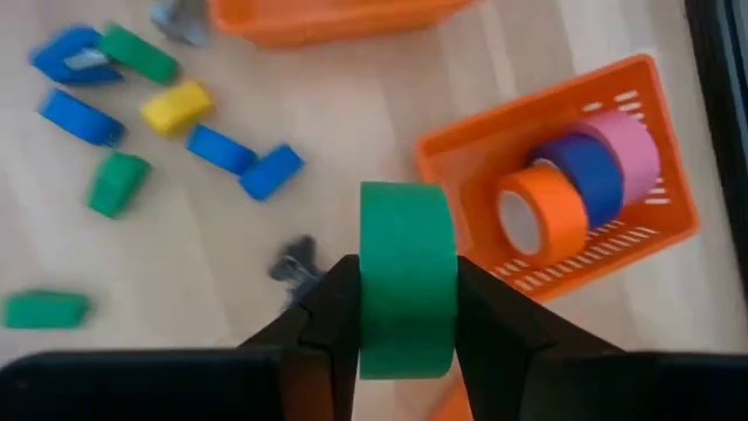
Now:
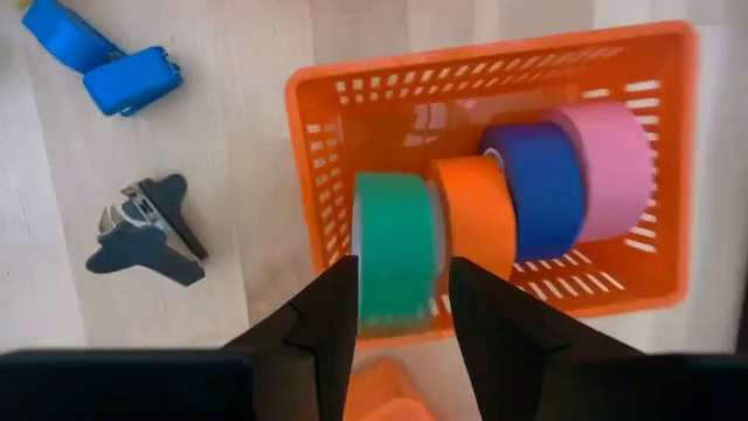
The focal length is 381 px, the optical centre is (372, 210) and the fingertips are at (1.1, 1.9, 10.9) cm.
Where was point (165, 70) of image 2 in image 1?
[297, 159]
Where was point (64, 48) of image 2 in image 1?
[224, 160]
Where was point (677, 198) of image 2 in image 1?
[674, 162]
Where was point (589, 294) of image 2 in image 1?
[637, 241]
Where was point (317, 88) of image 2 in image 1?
[430, 146]
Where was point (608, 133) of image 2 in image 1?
[624, 132]
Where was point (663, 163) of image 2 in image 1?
[657, 142]
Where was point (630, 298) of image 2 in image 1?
[664, 237]
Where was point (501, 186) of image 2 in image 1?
[565, 182]
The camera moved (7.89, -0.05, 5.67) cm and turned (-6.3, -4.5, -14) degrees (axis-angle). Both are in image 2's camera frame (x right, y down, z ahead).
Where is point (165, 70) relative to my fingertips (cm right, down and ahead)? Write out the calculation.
Match in image 1: (297, 159)
Lens distortion: small
Without the rotation = (297, 159) rotated by (6.3, 4.5, 14) degrees = (346, 103)
Shift in x = 346 - 165 = 181 px
Pixels from centre = 346 - 372 = -26 px
Depth = (focal length * move right - pixels from centre * move ahead) / shift = (381 * 7.89 - (-26) * 5.67) / 181 = (3006.09 - (-147.42)) / 181 = 3153.51 / 181 = 17.4 cm
Right of the camera = (x - centre x) * depth / focal length = (165 - 372) * 17.4 / 381 = -9.5 cm
Down from the camera = (y - centre y) * depth / focal length = (70 - 210) * 17.4 / 381 = -6.4 cm
From the fingertips = (right, down, depth) - fingertips = (-9.5, -6.4, 17.4) - (1.1, 1.9, 10.9) = (-10.6, -8.3, 6.5) cm
Is that point where the fingertips would close? no
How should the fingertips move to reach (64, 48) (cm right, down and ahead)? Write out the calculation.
Match in image 1: (224, 160)
Lens distortion: small
Without the rotation = (224, 160) rotated by (6.3, 4.5, 14) degrees = (275, 88)
Shift in x = 275 - 64 = 211 px
Pixels from centre = 275 - 372 = -97 px
Depth = (focal length * move right - pixels from centre * move ahead) / shift = (381 * 7.89 - (-97) * 5.67) / 211 = (3006.09 - (-549.99)) / 211 = 3556.08 / 211 = 16.9 cm
Right of the camera ≈ -13.9 cm
Down from the camera ≈ -7.3 cm
From the fingertips = (right, down, depth) - fingertips = (-13.9, -7.3, 16.9) - (1.1, 1.9, 10.9) = (-15.0, -9.2, 6.0) cm
Is that point where the fingertips would close? no
